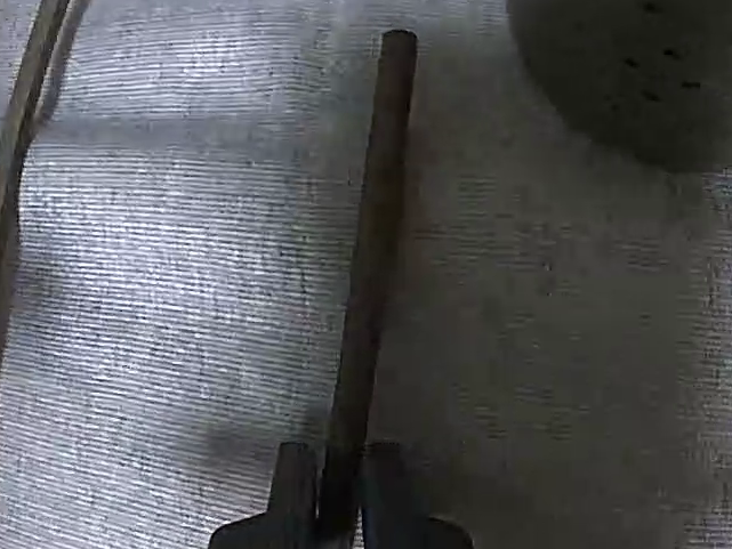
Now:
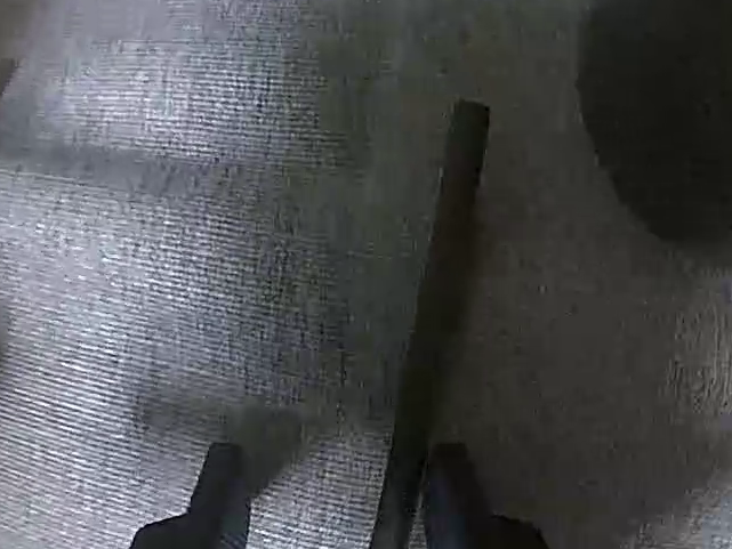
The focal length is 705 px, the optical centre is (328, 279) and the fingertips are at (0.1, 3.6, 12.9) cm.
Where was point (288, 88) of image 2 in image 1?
[246, 49]
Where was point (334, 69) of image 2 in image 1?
[287, 29]
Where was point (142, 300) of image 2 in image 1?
[120, 244]
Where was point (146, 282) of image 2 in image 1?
[123, 226]
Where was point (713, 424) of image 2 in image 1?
[675, 317]
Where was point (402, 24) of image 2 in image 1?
out of view
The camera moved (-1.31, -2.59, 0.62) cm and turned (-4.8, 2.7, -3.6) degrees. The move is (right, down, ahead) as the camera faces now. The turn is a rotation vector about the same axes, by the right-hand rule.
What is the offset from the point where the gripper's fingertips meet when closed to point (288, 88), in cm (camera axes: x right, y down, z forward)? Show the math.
Same point in image 1: (246, 49)
Lens distortion: small
Without the rotation = (246, 49) rotated by (4.8, -2.7, 3.6) degrees = (226, -26)
Disparity in y = -26 - 88 = -114 px
Pixels from centre = -26 - 279 = -305 px
Depth = (focal length × move down - pixels from centre × move ahead) / disparity = (705 × (-2.59) - (-305) × 0.62) / (-114) = (-1825.95 - (-189.1)) / (-114) = -1636.85 / (-114) = 14.4 cm
Right of the camera = (x - centre x) × depth / focal length = (288 - 328) × 14.4 / 705 = -0.8 cm
Down from the camera = (y - centre y) × depth / focal length = (88 - 279) × 14.4 / 705 = -3.9 cm
From the fingertips = (right, down, depth) - fingertips = (-0.8, -3.9, 14.4) - (0.1, 3.6, 12.9) = (-0.9, -7.5, 1.5) cm
Would the fingertips close on that exact spot? no
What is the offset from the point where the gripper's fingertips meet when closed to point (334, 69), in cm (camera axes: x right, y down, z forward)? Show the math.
Same point in image 1: (287, 29)
Lens distortion: small
Without the rotation = (287, 29) rotated by (4.8, -2.7, 3.6) degrees = (270, -44)
Disparity in y = -44 - 69 = -113 px
Pixels from centre = -44 - 279 = -323 px
Depth = (focal length × move down - pixels from centre × move ahead) / disparity = (705 × (-2.59) - (-323) × 0.62) / (-113) = (-1825.95 - (-200.26)) / (-113) = -1625.69 / (-113) = 14.4 cm
Right of the camera = (x - centre x) × depth / focal length = (334 - 328) × 14.4 / 705 = 0.1 cm
Down from the camera = (y - centre y) × depth / focal length = (69 - 279) × 14.4 / 705 = -4.3 cm
From the fingertips = (right, down, depth) - fingertips = (0.1, -4.3, 14.4) - (0.1, 3.6, 12.9) = (0.0, -7.9, 1.5) cm
Would the fingertips close on that exact spot? no
